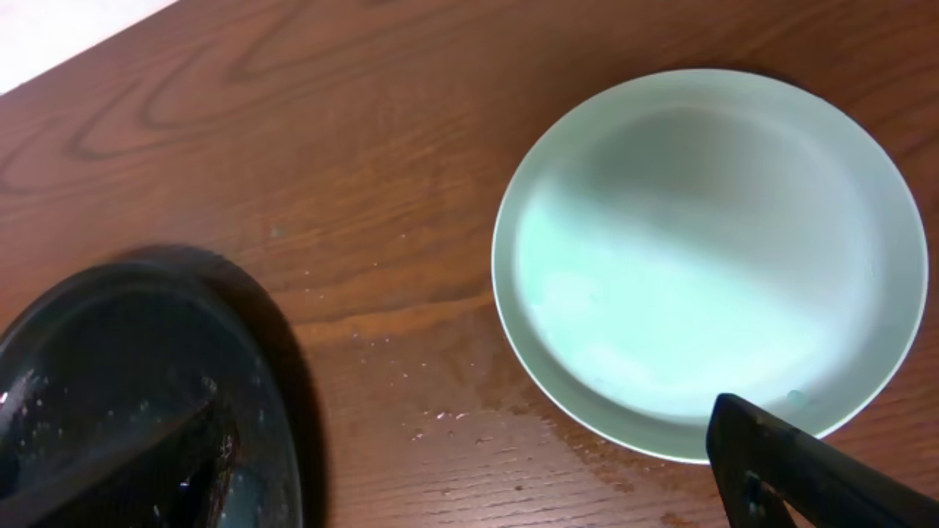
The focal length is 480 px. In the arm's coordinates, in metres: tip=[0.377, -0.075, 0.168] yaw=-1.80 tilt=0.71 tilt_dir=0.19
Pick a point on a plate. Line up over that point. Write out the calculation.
Plate: at (712, 269)
Where the gripper would land: (569, 394)
Offset right in the image ~ 0.073 m
Offset up in the image ~ 0.062 m
Image right, in the arm's axes = (cos(yaw), sin(yaw)) = (cos(-1.80), sin(-1.80)) = (-0.227, -0.974)
Image up, in the arm's axes = (-sin(yaw), cos(yaw)) = (0.974, -0.227)
Move = offset right * image right + offset up * image up = 0.073 * (-0.227, -0.974) + 0.062 * (0.974, -0.227) = (0.044, -0.085) m
Target = tip + move = (0.377, -0.075) + (0.044, -0.085) = (0.421, -0.160) m
Length of the move = sqrt(0.044**2 + (-0.085)**2) = 0.096 m
Lined up to begin with (within 0.02 m)? 0.096 >= 0.02, so no
